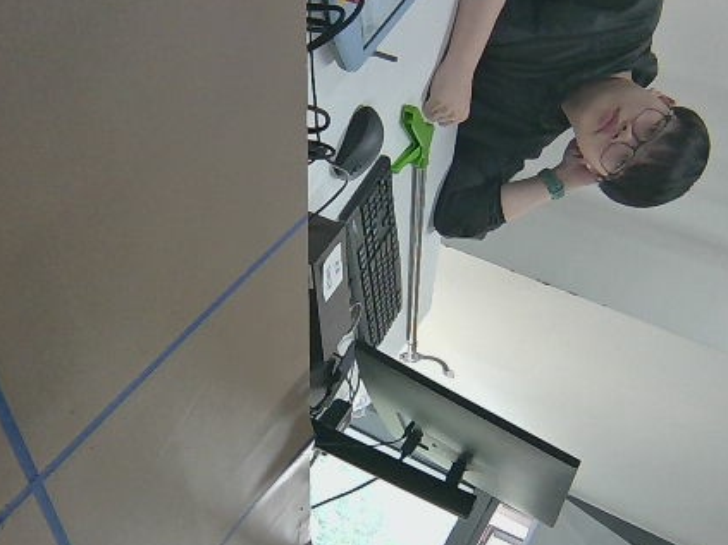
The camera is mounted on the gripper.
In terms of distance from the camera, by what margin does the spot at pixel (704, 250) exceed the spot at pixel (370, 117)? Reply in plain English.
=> 134.3 cm, approximately.
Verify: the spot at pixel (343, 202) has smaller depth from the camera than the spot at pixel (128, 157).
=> No
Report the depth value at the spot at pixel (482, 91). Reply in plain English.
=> Approximately 155.8 cm.
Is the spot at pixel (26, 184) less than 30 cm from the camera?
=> No
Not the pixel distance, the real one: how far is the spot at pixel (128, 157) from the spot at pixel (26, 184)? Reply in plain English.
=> Looks like 9.1 cm.
